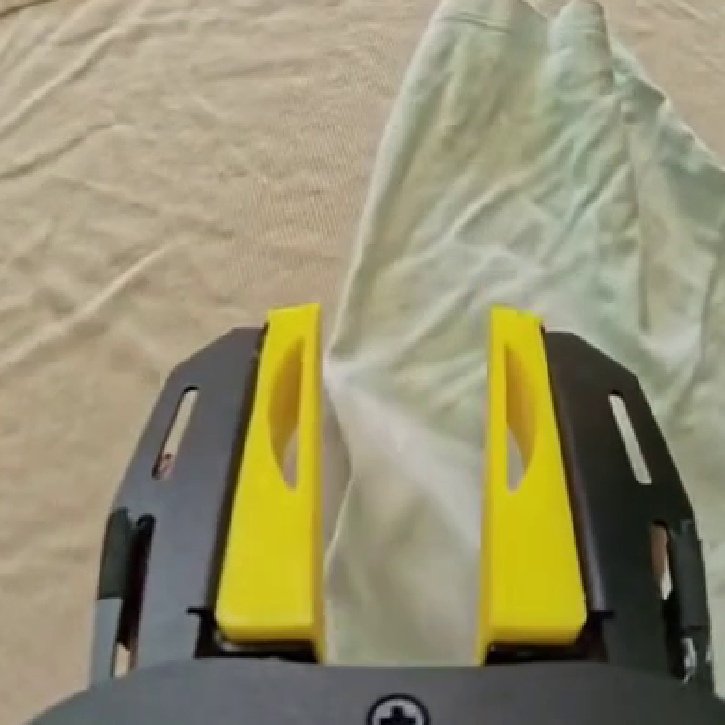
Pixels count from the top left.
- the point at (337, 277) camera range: 209 mm
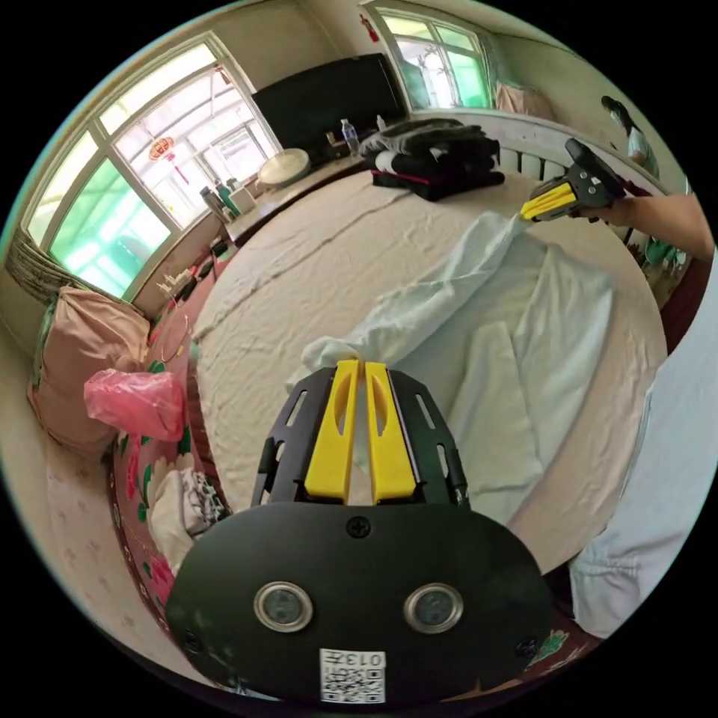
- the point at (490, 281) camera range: 295 mm
